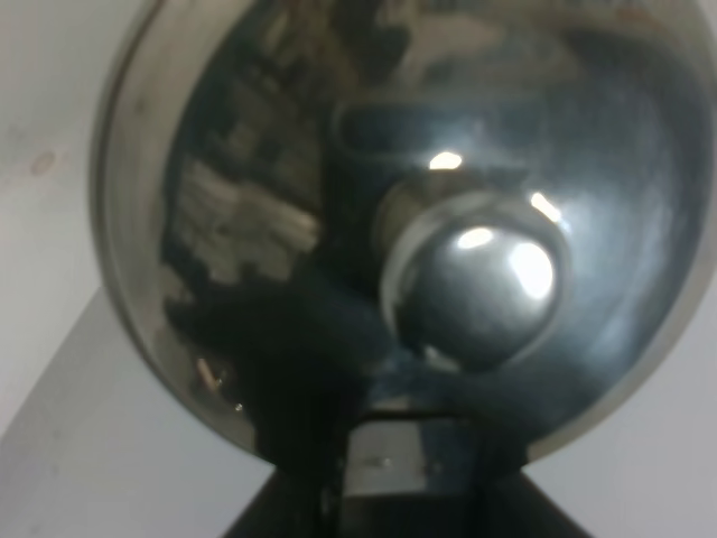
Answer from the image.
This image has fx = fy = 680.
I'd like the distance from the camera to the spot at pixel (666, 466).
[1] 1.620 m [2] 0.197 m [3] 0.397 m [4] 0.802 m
[3] 0.397 m
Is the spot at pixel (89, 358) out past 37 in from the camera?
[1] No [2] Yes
[1] No
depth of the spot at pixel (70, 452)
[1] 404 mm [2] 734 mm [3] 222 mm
[1] 404 mm
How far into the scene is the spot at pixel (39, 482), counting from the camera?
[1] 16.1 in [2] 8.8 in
[1] 16.1 in
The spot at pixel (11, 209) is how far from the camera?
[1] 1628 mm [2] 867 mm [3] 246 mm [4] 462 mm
[3] 246 mm
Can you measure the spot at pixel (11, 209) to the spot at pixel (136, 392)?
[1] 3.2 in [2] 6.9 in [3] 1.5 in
[2] 6.9 in
